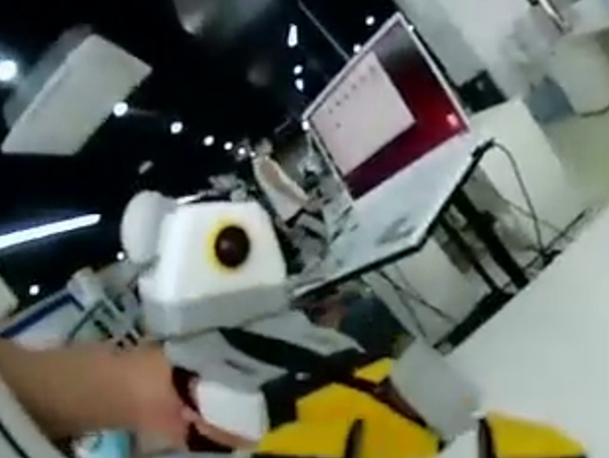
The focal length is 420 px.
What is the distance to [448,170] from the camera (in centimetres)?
57.9

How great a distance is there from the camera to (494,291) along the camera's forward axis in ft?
5.94

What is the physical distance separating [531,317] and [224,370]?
16.74 inches

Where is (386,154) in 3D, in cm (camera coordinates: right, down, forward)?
(15.0, -14.1, 75.1)

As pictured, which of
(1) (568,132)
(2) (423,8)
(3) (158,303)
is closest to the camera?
(3) (158,303)

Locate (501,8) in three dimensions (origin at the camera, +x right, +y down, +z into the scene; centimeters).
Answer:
(216.3, -266.0, 394.8)

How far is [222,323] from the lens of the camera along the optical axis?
208mm

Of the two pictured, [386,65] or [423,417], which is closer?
[423,417]

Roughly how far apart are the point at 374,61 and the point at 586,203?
2119 mm

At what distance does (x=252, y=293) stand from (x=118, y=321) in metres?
5.64

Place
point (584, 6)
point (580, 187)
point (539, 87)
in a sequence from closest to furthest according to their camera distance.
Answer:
point (580, 187) < point (584, 6) < point (539, 87)

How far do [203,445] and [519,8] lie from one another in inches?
206.65

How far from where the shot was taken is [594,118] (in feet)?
10.21

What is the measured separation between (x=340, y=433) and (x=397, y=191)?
24.97 inches

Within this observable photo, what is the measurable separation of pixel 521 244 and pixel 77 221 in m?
5.03

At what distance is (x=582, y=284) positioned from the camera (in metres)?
0.41

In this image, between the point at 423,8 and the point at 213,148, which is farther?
the point at 213,148

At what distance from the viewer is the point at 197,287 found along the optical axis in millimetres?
196

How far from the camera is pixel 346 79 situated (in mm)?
749

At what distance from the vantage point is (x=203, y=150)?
536.9 centimetres

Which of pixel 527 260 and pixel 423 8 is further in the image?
pixel 423 8

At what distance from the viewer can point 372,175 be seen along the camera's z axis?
807 mm

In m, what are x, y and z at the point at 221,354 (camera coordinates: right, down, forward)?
(-0.041, 0.056, 0.181)
